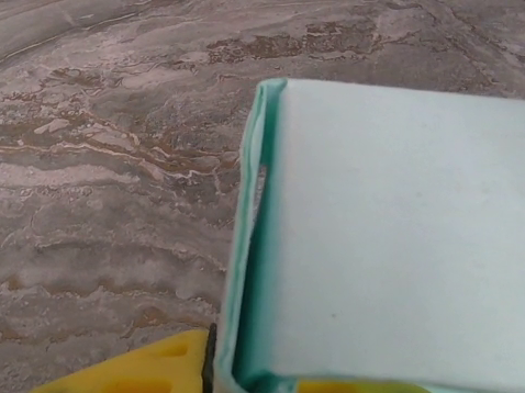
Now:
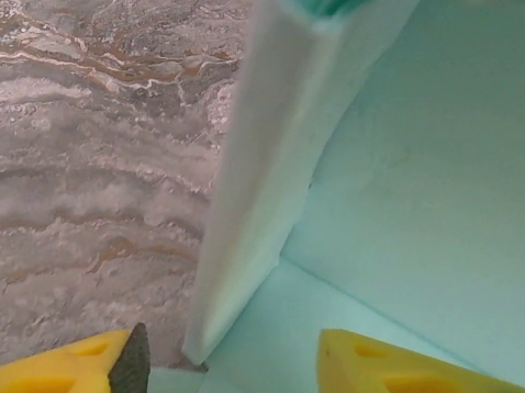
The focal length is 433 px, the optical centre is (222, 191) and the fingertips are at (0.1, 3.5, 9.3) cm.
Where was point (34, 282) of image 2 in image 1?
[74, 343]
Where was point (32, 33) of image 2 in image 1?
[95, 128]
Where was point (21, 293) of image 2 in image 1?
[61, 352]
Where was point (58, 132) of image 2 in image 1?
[108, 211]
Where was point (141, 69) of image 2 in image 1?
[183, 161]
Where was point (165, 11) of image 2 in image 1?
[208, 113]
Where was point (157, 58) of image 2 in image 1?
[198, 152]
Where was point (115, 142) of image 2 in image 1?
[156, 223]
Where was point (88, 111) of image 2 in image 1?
[135, 195]
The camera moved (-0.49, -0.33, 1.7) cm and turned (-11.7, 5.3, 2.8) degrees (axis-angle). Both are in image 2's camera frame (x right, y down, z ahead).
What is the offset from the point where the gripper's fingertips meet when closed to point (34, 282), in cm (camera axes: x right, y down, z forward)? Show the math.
Same point in image 1: (74, 343)
Lens distortion: small
Corrected for the turn = (74, 343) rotated by (11.7, -5.3, -2.8) degrees = (42, 260)
Disparity in y = 260 - 282 = -22 px
Pixels from centre = 260 - 191 = 69 px
Depth = (focal length * move down - pixels from centre * move ahead) / disparity = (433 * (-0.33) - 69 * 1.7) / (-22) = (-142.89 - 117.3) / (-22) = -260.19 / (-22) = 11.8 cm
Right of the camera = (x - centre x) * depth / focal length = (34 - 222) * 11.8 / 433 = -5.1 cm
Down from the camera = (y - centre y) * depth / focal length = (282 - 191) * 11.8 / 433 = 2.5 cm
Offset = (right, down, depth) - fingertips = (-5.1, 2.5, 11.8) - (0.1, 3.5, 9.3) = (-5.2, -1.0, 2.5) cm
Is that point where the fingertips would close? no
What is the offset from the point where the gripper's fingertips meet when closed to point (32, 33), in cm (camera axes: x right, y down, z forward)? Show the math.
Same point in image 1: (95, 128)
Lens distortion: small
Corrected for the turn = (95, 128) rotated by (11.7, -5.3, -2.8) degrees = (36, 38)
Disparity in y = 38 - 33 = 5 px, too small to triangulate
Depth: about 17.5 cm
Right of the camera: about -7.8 cm
Down from the camera: about -6.5 cm
Offset = (right, down, depth) - fingertips = (-7.8, -6.5, 17.5) - (0.1, 3.5, 9.3) = (-7.9, -10.0, 8.2) cm
Is that point where the fingertips would close? no
